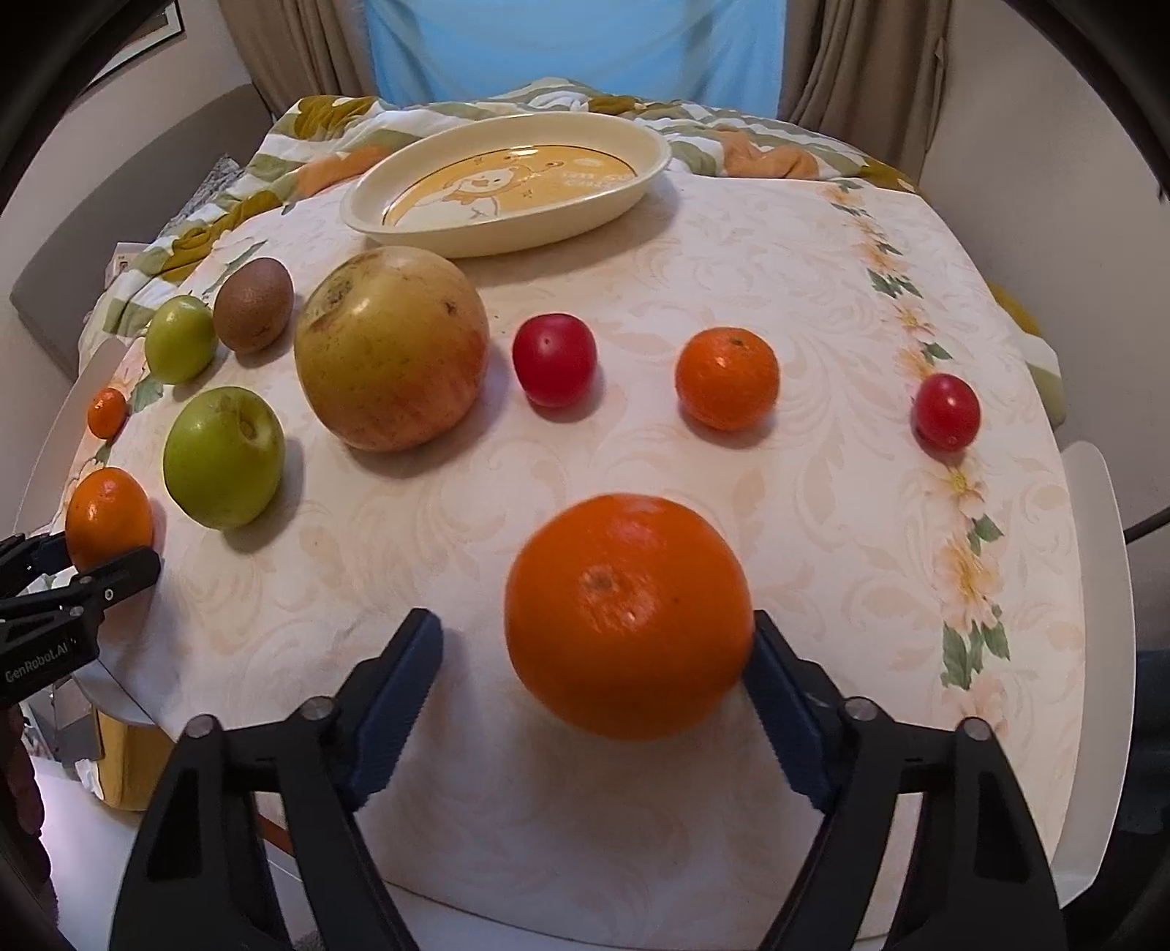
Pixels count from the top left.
From which side of the photo should a sideways-moving cover start so that the red fruit located at <554, 351> stays visible longer than the kiwi, left or right? Answer: left
If the robot turned its wrist camera as little as possible so that the kiwi ended up dead centre, would it turn right or left? Answer: left
